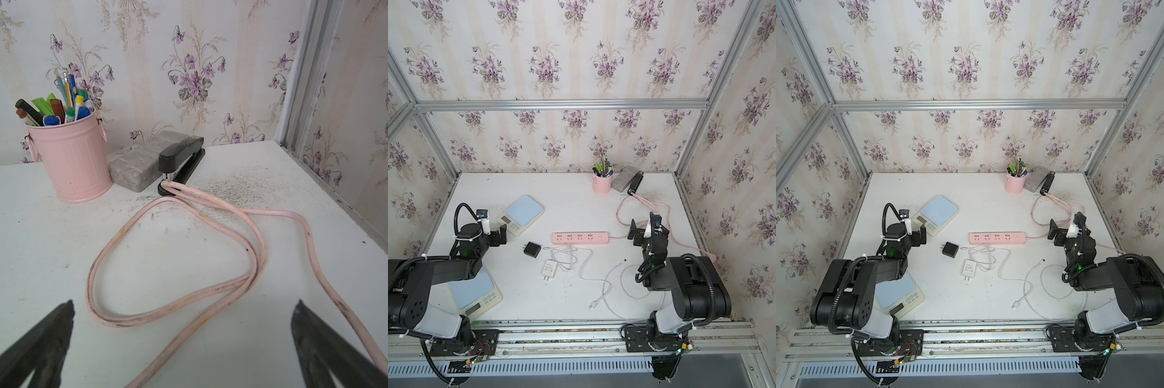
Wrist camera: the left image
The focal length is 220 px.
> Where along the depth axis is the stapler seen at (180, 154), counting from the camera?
The picture puts the stapler seen at (180, 154) at a depth of 33.9 cm.
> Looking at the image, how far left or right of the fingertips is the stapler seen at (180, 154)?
To be in line with the stapler seen at (180, 154), the fingertips should slide 0.2 cm to the right.
